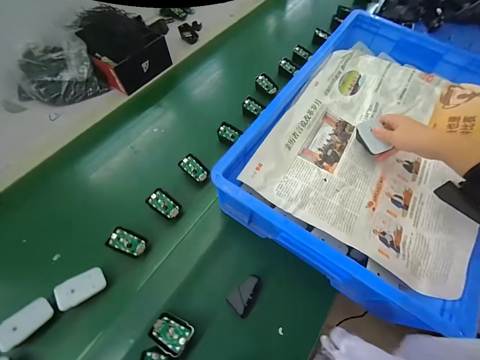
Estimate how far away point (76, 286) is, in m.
0.376
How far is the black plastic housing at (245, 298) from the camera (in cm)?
39.4
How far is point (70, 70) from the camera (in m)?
0.540
